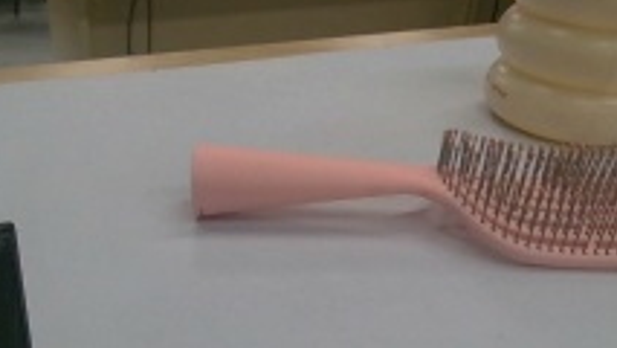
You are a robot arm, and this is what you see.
Looking at this photo, what's the depth of the point at (375, 68)? Report lengths in mm. Leave out the unit.
485

Range to the cream ribbed cup at (595, 39)? Report lengths in mm. Leave out the unit.
350

Looking at this photo, would you say the point at (409, 294) is nearer to the camera than the point at (514, 204)?
yes

how far apart the cream ribbed cup at (595, 39) and the point at (201, 172)
Report lengths in mm. Leave out the unit.
227

